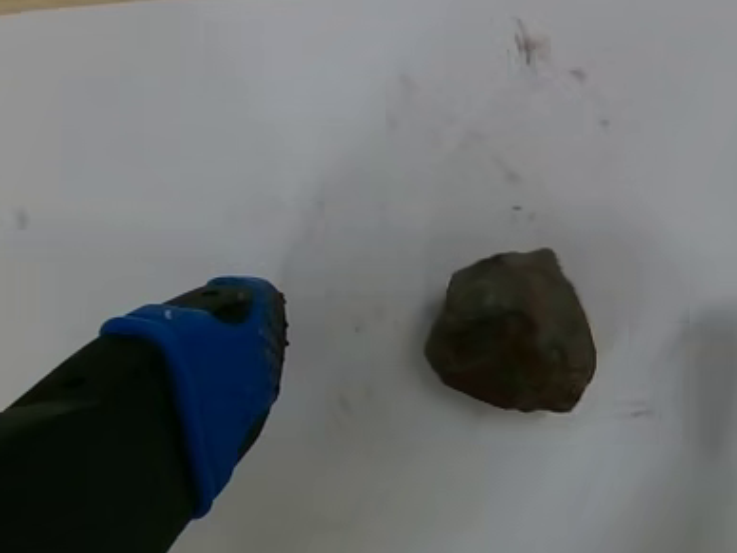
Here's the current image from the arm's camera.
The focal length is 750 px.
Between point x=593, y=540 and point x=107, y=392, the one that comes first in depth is point x=107, y=392.
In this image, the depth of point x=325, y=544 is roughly 5 inches.
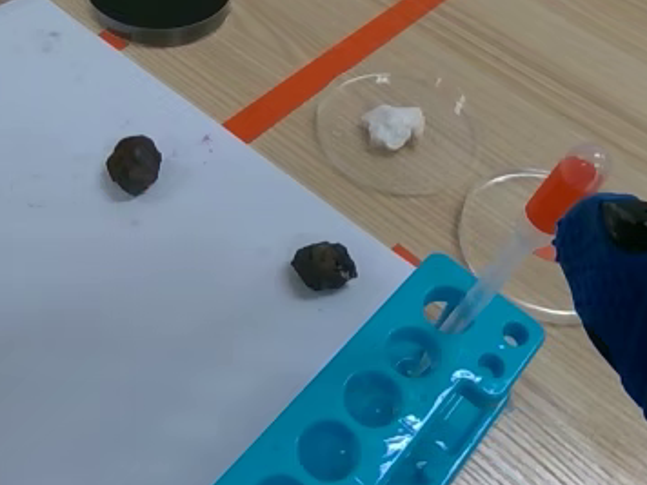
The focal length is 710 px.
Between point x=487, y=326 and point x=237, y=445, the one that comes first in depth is point x=487, y=326.
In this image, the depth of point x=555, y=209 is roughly 7 inches.
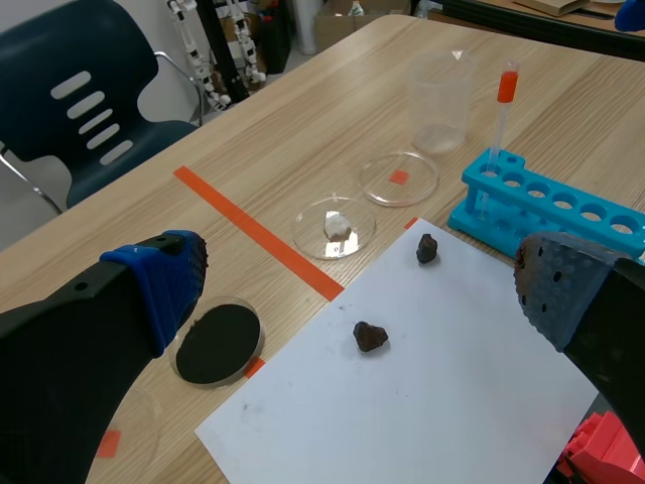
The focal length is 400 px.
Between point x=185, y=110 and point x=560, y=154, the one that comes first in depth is point x=560, y=154.
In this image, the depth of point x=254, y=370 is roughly 14 inches.
